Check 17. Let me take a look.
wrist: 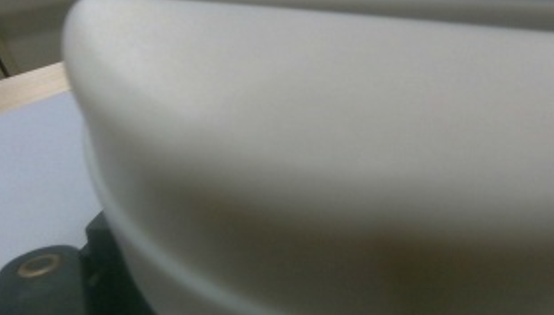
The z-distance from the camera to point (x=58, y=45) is 50.2 inches.
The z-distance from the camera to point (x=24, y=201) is 7.5 inches.
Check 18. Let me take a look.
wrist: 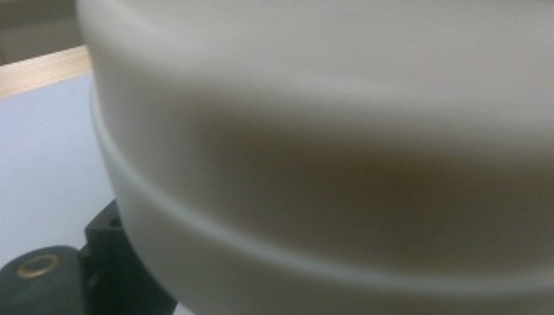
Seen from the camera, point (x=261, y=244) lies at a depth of 2.1 inches.
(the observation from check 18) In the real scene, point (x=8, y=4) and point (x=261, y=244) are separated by 55.3 inches, point to point.
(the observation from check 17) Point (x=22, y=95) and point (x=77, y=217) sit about 7.3 inches from each other.
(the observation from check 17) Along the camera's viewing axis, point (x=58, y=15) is 48.7 inches out.
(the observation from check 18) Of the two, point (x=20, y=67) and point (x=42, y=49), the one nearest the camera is point (x=20, y=67).
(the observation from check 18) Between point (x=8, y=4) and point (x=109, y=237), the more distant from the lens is point (x=8, y=4).
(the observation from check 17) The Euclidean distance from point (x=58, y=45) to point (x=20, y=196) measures 50.3 inches.
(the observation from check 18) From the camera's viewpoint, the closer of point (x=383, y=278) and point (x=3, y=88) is point (x=383, y=278).
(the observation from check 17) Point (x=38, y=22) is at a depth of 47.9 inches.
